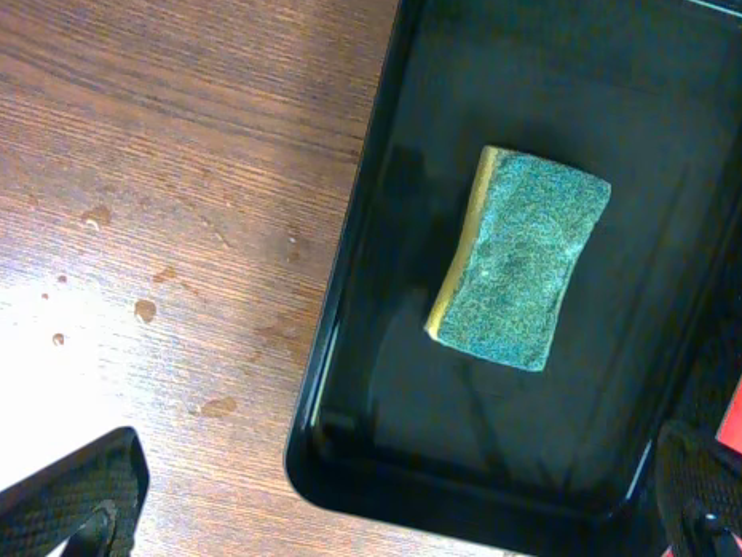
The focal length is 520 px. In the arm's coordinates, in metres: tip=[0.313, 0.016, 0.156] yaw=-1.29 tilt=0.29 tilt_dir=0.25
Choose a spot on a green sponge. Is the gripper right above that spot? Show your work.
Green sponge: at (538, 200)
Where the gripper would land: (399, 284)
Error right in the picture ≈ 0.061 m
Error up in the picture ≈ 0.043 m
Picture right, in the arm's axes = (cos(yaw), sin(yaw)) = (cos(-1.29), sin(-1.29)) = (0.277, -0.961)
Picture up, in the arm's axes = (-sin(yaw), cos(yaw)) = (0.961, 0.277)
Move = error right * picture right + error up * picture up = 0.061 * (0.277, -0.961) + 0.043 * (0.961, 0.277) = (0.058, -0.047) m
Goal = tip + move = (0.313, 0.016) + (0.058, -0.047) = (0.371, -0.031) m
Distance to move = sqrt(0.058^2 + (-0.047)^2) = 0.075 m
Lined up (within 0.02 m)? 0.075 >= 0.02, so no
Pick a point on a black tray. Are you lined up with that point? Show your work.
Black tray: at (680, 88)
Where the gripper would land: (399, 284)
Error right in the picture ≈ 0.133 m
Error up in the picture ≈ 0.096 m
Picture right, in the arm's axes = (cos(yaw), sin(yaw)) = (cos(-1.29), sin(-1.29)) = (0.277, -0.961)
Picture up, in the arm's axes = (-sin(yaw), cos(yaw)) = (0.961, 0.277)
Move = error right * picture right + error up * picture up = 0.133 * (0.277, -0.961) + 0.096 * (0.961, 0.277) = (0.129, -0.101) m
Goal = tip + move = (0.313, 0.016) + (0.129, -0.101) = (0.442, -0.085) m
Distance to move = sqrt(0.129^2 + (-0.101)^2) = 0.164 m
Lined up (within 0.02 m)? 0.164 >= 0.02, so no
